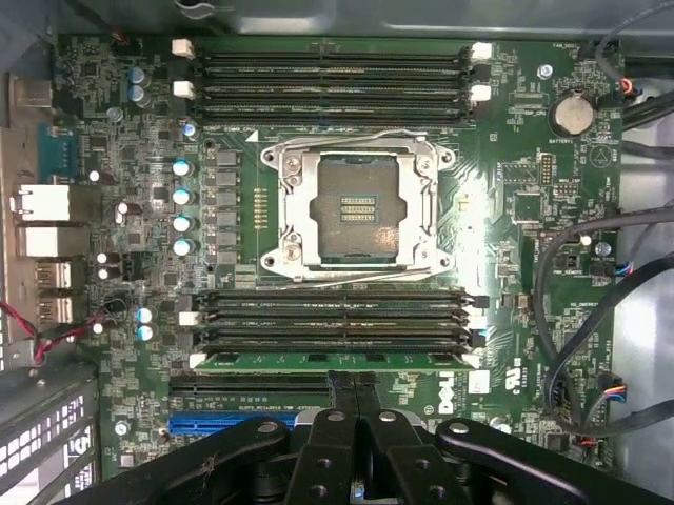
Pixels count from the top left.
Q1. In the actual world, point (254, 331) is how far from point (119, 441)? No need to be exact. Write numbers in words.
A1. ten centimetres

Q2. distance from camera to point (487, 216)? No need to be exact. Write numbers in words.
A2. twenty-three centimetres

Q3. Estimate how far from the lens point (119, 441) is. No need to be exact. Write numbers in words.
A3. twenty-three centimetres

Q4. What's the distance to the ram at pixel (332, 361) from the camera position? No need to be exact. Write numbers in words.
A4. twenty-one centimetres

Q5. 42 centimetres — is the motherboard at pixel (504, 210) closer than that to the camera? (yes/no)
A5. yes

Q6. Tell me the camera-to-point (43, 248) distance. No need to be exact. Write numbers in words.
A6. twenty centimetres

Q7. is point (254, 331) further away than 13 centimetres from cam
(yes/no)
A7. yes

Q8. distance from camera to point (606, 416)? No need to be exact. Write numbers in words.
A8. twenty-three centimetres

